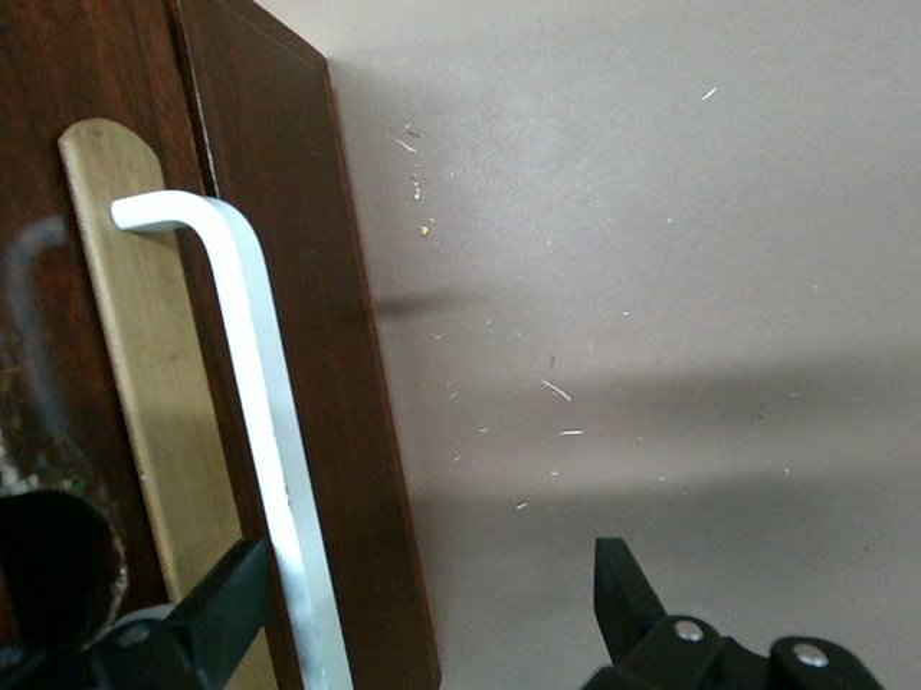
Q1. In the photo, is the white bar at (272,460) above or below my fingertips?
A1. above

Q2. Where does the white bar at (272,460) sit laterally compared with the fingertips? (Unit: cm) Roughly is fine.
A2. left: 4

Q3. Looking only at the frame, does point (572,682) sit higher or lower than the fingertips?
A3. lower

